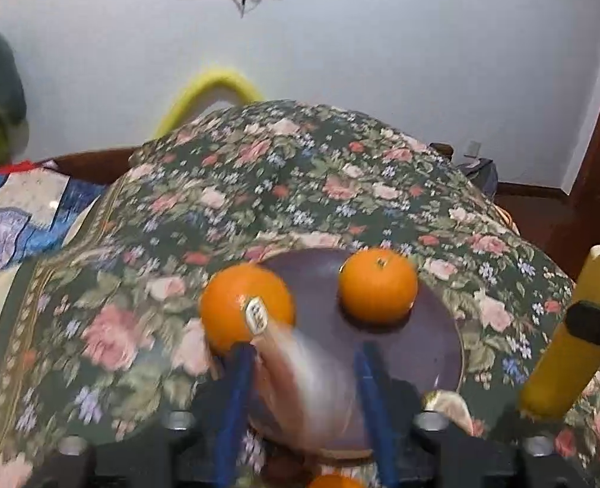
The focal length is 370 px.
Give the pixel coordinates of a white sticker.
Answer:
[258,319]

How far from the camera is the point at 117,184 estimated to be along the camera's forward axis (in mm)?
576

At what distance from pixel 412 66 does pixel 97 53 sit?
4.343ft

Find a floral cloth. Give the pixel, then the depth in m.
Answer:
(307, 186), 0.521 m

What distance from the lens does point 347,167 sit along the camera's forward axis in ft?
1.913

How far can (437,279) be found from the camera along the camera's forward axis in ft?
1.098

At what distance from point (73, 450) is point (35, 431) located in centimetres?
18.8

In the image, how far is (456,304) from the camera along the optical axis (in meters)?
0.311

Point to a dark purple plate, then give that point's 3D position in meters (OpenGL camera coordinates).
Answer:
(425, 346), at (0.100, -0.081, -0.270)

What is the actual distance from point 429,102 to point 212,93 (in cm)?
96.7

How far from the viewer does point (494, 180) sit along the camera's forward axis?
1.487 meters

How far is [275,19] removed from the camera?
1225 millimetres

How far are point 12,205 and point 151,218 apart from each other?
551 mm

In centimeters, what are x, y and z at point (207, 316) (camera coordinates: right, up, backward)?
(-6.0, -4.6, -22.6)

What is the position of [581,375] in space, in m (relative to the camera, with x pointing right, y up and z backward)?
(0.153, -0.069, -0.145)

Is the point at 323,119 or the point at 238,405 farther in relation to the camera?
the point at 323,119

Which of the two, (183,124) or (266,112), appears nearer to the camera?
(266,112)

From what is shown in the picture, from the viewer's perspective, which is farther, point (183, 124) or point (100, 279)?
point (183, 124)

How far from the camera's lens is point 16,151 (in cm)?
128.1

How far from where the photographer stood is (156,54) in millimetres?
1220
